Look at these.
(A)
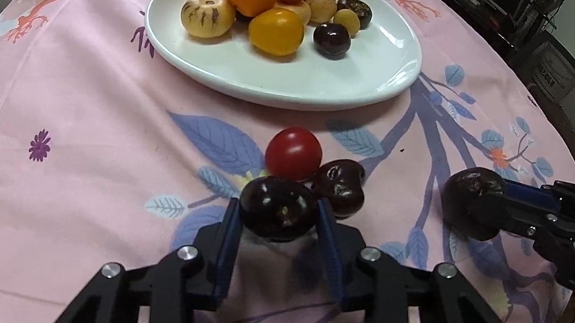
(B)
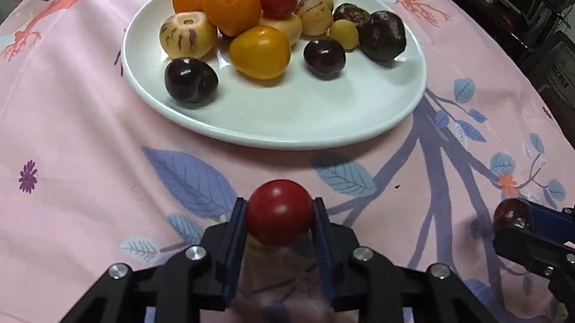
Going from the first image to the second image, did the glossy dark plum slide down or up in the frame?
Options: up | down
up
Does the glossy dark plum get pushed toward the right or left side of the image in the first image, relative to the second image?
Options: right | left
right
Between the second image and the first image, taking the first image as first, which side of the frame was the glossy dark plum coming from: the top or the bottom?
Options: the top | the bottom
the bottom
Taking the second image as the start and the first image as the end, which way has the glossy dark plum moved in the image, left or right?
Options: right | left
right
